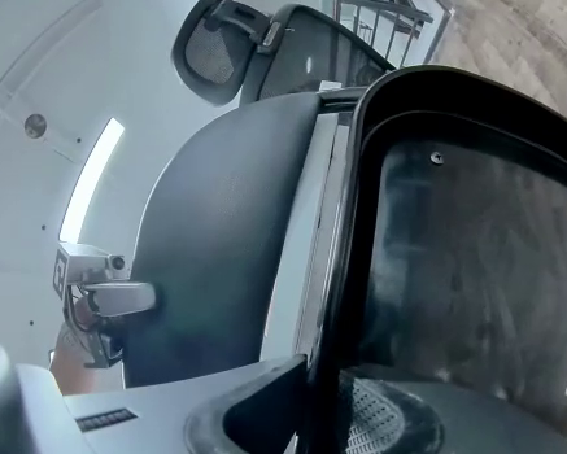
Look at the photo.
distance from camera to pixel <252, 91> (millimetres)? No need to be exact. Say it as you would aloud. three hundred eighty-nine millimetres
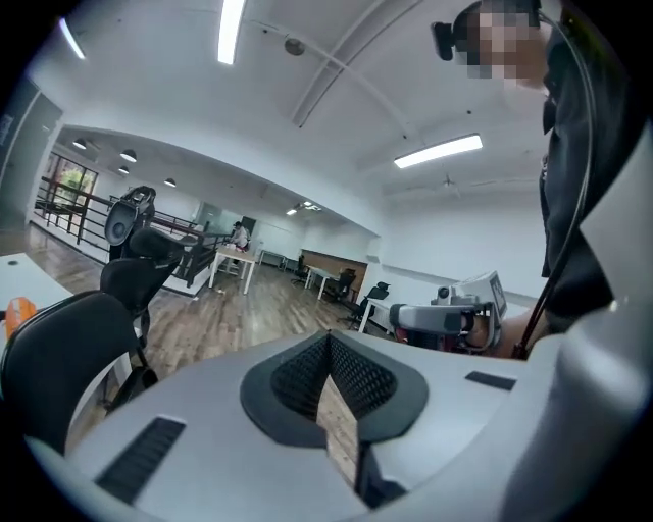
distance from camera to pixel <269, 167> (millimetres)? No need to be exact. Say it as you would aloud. two thousand two hundred fifty-one millimetres
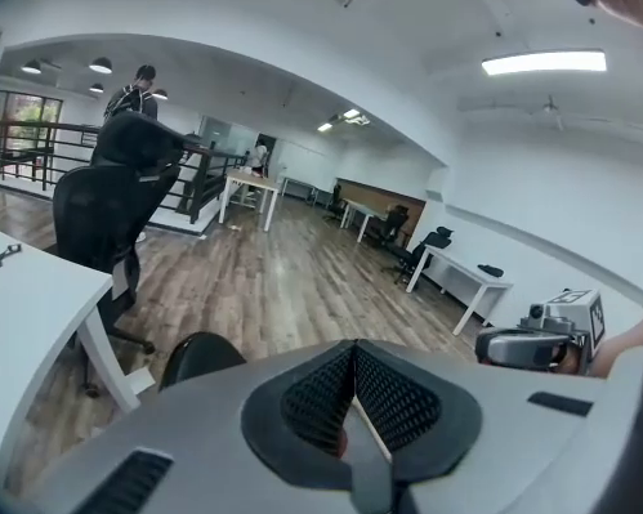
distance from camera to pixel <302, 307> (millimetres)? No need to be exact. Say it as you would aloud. one thousand six hundred seventy-three millimetres
